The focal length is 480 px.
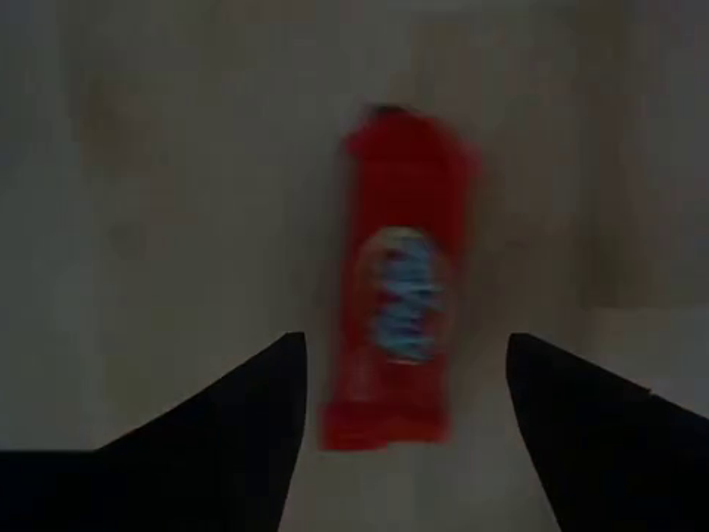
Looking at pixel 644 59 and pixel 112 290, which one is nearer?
pixel 644 59

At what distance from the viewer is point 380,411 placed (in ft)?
0.43

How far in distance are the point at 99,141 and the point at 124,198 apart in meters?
0.02

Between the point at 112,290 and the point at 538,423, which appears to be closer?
the point at 538,423

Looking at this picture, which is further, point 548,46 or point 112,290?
point 112,290

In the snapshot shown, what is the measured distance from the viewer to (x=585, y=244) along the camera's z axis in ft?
0.41

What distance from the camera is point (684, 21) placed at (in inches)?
4.41

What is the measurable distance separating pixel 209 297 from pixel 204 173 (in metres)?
0.04

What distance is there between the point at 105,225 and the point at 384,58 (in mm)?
95

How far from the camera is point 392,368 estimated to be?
0.13 metres

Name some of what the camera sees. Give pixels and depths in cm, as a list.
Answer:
- red kit kat bar [395,321]: 12.7 cm

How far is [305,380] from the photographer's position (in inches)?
3.88

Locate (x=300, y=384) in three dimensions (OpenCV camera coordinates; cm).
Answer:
(-1.1, 2.3, 9.4)

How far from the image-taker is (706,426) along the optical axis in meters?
0.06

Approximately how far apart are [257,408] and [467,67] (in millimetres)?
98

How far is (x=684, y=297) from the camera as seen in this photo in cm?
12.4

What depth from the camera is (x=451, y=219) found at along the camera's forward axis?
0.401 ft

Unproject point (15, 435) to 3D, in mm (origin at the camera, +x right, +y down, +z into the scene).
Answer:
(-118, 59, 168)
